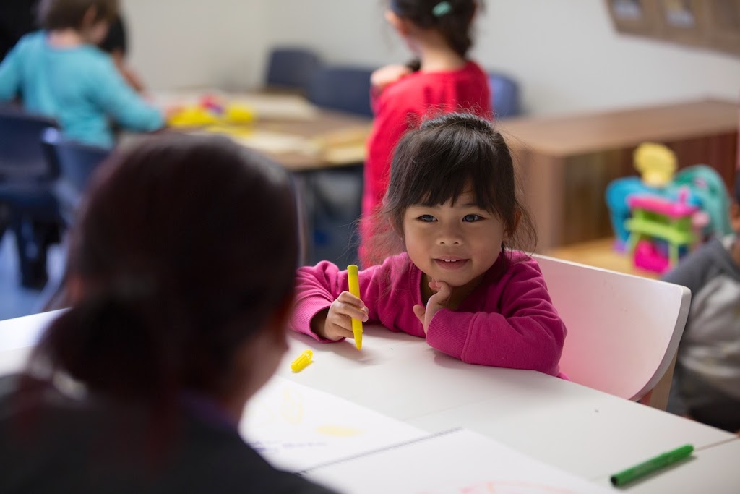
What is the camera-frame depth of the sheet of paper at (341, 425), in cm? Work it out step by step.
Edges: (271, 380), (426, 435)
Actual size parallel to the image plane ≈ 19.3 cm
Size in the image = √((426 − 271)² + (435 − 380)²) = 164 px
Focal length ≈ 940 px
Distance from the camera = focal length × actual size ÷ size in the image = 940 × 19.3 ÷ 164 = 110.6 cm
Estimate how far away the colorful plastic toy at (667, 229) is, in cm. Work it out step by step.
Edges: (659, 195), (659, 273)
Actual size parallel to the image plane ≈ 22.4 cm
Size in the image = 273 − 195 = 78 px
Distance from the camera = focal length × actual size ÷ size in the image = 940 × 22.4 ÷ 78 = 269.9 cm
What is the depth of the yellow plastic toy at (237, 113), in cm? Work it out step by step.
Edges: (223, 114), (255, 114)
Actual size parallel to the image plane ≈ 12.6 cm
Size in the image = 255 − 223 = 32 px
Distance from the camera = focal length × actual size ÷ size in the image = 940 × 12.6 ÷ 32 = 370.1 cm
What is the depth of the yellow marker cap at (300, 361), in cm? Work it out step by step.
Edges: (291, 371), (312, 352)
Actual size parallel to the image plane ≈ 4.1 cm
Size in the image = √((312 − 291)² + (371 − 352)²) = 28 px
Distance from the camera = focal length × actual size ÷ size in the image = 940 × 4.1 ÷ 28 = 137.6 cm
